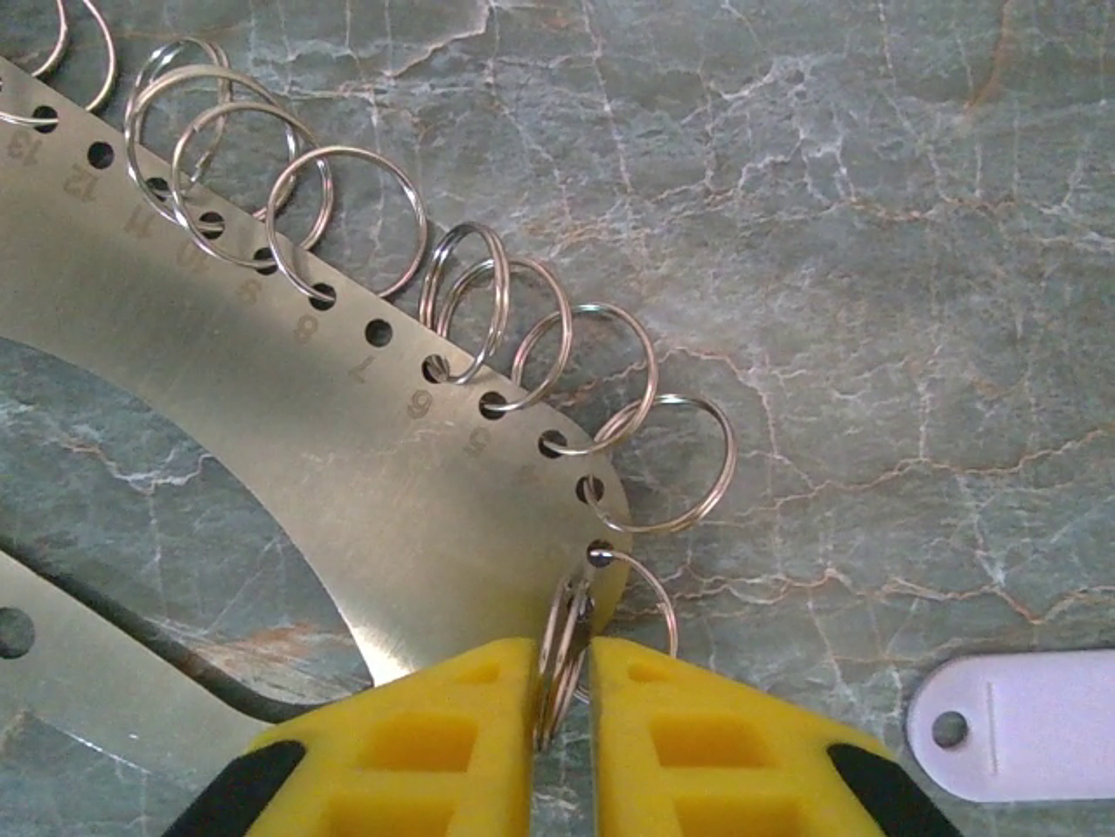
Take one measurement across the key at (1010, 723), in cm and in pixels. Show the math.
Actual span ≈ 2.2 cm
Edge pixels: (1010, 654), (1010, 801)
Span in the image = 801 - 654 = 147 px
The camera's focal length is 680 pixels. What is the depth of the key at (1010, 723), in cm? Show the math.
Distance = focal length * actual span / span in the image = 680 * 2.2 / 147 = 10.2 cm
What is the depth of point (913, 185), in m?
0.105
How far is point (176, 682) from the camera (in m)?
0.105
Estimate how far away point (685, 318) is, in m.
0.105
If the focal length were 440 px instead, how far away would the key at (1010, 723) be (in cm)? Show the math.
Distance = focal length * actual span / span in the image = 440 * 2.2 / 147 = 6.6 cm
